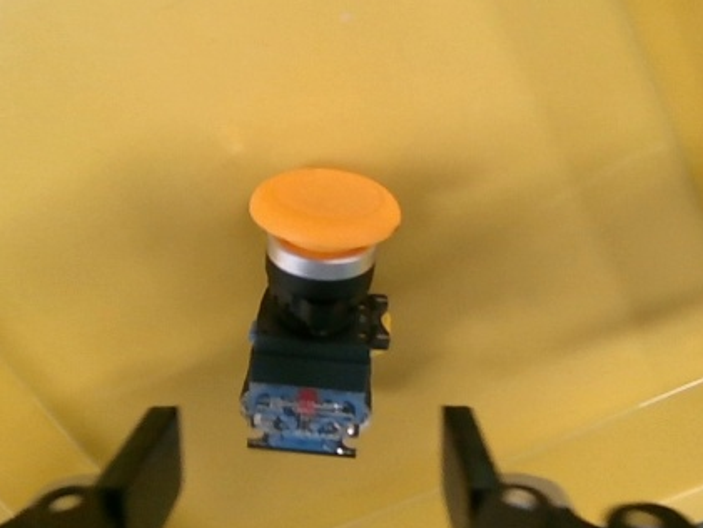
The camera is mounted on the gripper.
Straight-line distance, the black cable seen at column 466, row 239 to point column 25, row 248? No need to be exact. I don't see any black cable in this image.
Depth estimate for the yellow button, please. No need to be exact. The depth is 7 inches.
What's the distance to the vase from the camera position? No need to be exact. I'd need a view that shows the vase, and this one doesn't.
